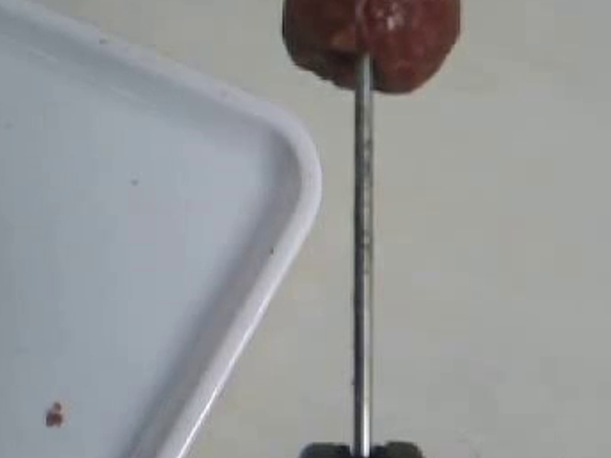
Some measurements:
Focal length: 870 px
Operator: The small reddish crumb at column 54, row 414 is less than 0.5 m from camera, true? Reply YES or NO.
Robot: YES
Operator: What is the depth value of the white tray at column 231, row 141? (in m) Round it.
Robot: 0.28 m
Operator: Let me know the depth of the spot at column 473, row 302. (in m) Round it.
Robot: 0.25 m
